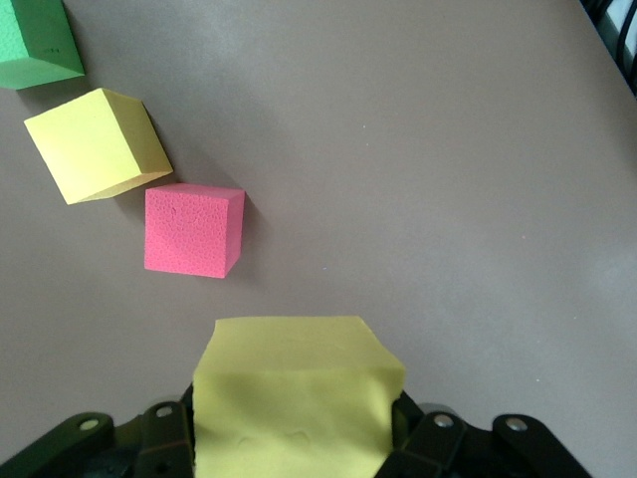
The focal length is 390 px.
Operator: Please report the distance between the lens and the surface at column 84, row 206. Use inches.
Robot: The range from the camera to the surface at column 84, row 206 is 13.2 in.
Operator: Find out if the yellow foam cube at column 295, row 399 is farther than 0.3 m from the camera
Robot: No
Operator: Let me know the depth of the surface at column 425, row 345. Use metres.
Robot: From the lens, the surface at column 425, row 345 is about 0.372 m away.
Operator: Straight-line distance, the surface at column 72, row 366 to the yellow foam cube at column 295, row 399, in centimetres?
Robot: The actual distance between the surface at column 72, row 366 and the yellow foam cube at column 295, row 399 is close to 35.4 cm.
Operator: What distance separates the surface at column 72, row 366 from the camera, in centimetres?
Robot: Measured from the camera, the surface at column 72, row 366 is 36.9 cm away.
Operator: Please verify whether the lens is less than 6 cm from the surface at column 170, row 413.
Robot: No
